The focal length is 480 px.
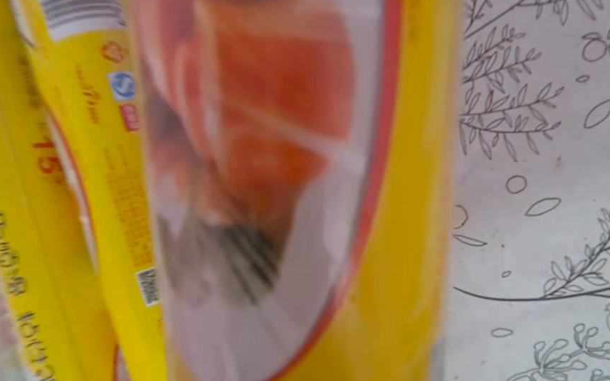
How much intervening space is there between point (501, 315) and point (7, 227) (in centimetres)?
17.3

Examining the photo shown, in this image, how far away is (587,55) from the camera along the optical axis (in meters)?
0.164

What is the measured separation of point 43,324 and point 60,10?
9.6 cm

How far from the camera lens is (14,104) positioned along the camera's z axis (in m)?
0.171

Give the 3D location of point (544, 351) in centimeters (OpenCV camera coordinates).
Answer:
(8.4, 5.3, 16.3)

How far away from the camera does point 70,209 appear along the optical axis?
0.170 m

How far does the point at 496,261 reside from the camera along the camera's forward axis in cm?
16.7

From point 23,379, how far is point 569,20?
22.4 centimetres

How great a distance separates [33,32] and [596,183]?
0.621 ft

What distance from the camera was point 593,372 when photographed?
0.523 feet

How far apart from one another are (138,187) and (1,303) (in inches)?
2.90

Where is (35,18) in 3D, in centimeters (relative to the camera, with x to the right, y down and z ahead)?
(-8.6, -5.0, 16.1)

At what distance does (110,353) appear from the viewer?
0.164m

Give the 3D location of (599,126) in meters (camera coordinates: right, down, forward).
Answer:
(0.096, -0.019, 0.162)

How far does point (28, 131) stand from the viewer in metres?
0.171

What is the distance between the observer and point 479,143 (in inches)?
6.67

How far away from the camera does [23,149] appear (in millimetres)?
169

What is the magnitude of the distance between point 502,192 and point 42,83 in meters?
0.158
